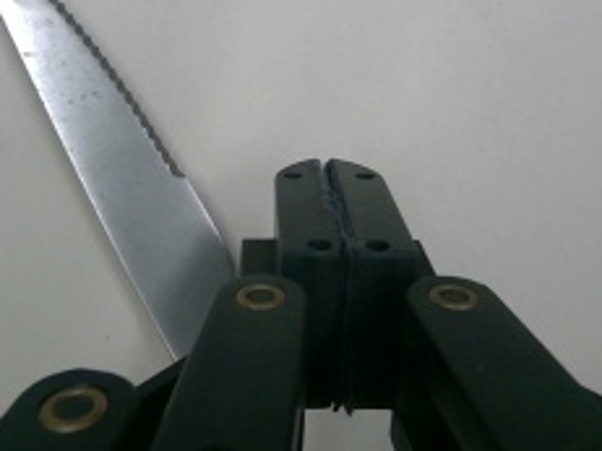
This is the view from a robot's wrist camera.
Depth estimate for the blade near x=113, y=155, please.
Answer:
Its depth is about 122 mm.
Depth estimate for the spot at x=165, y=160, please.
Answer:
Its depth is about 123 mm.
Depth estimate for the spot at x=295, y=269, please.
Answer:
Its depth is about 82 mm.
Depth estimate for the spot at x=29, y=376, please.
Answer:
Its depth is about 112 mm.
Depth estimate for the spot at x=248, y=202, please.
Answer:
Its depth is about 125 mm.
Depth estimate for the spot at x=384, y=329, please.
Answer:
Its depth is about 81 mm.
